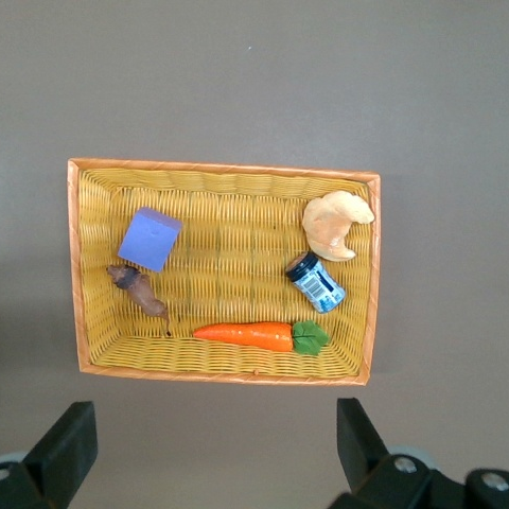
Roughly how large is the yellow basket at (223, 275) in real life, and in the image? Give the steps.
True size ≈ 39.4 cm
Opposite edges: (72, 266), (378, 280)
Apparent size = √((378 − 72)² + (280 − 266)²) = 306 px
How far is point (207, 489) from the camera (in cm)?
63.8
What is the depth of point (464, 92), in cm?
56.0
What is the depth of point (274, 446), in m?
0.63
